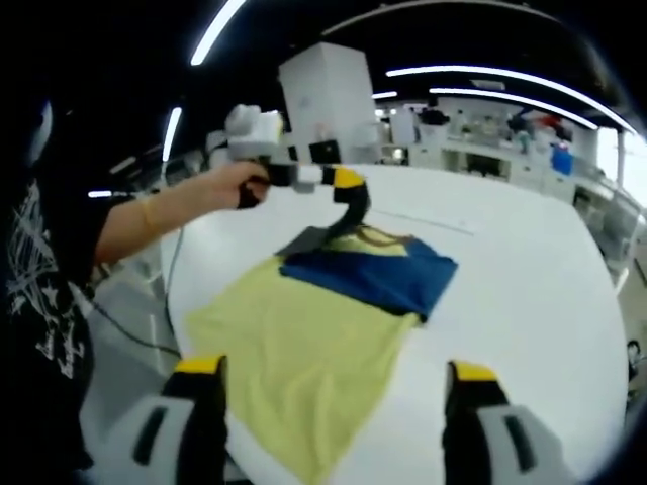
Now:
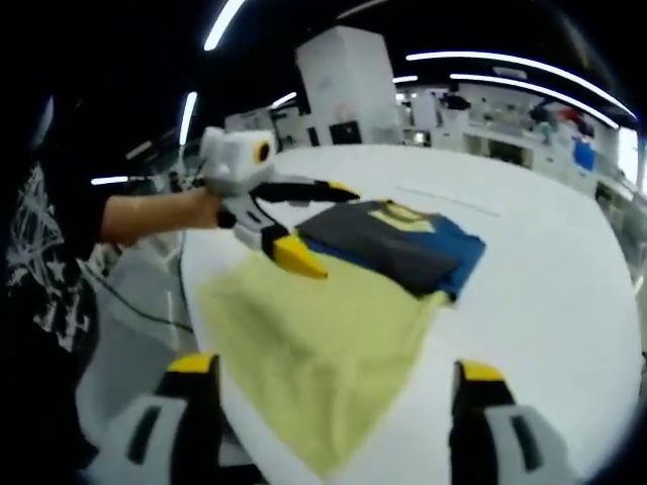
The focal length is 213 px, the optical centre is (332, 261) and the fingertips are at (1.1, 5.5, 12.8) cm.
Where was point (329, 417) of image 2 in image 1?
[312, 429]
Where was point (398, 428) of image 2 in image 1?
[377, 440]
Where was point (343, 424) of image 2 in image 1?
[325, 436]
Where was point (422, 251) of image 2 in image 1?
[395, 274]
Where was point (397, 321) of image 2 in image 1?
[371, 342]
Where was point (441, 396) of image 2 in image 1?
[416, 409]
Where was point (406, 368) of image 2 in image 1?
[381, 385]
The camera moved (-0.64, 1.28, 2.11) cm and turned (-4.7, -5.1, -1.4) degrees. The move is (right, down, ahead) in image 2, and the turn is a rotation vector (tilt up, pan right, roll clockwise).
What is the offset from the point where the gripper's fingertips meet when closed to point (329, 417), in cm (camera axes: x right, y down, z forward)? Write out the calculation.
In image 1: (312, 429)
Lens distortion: too large to triangulate
Depth by eye ≈ 15.9 cm
Right of the camera ≈ -0.3 cm
Down from the camera ≈ 14.5 cm
Offset = (right, down, depth) - fingertips = (-0.3, 14.5, 15.9) - (1.1, 5.5, 12.8) = (-1.4, 9.0, 3.1) cm
If I closed now, would that point be between the fingertips? no
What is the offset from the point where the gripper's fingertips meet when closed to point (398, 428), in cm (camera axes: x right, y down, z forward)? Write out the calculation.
In image 1: (377, 440)
Lens distortion: too large to triangulate
Depth by eye ≈ 13.8 cm
Right of the camera ≈ 5.9 cm
Down from the camera ≈ 14.8 cm
Offset = (right, down, depth) - fingertips = (5.9, 14.8, 13.8) - (1.1, 5.5, 12.8) = (4.8, 9.3, 1.0) cm
If I closed now, would that point be between the fingertips? no
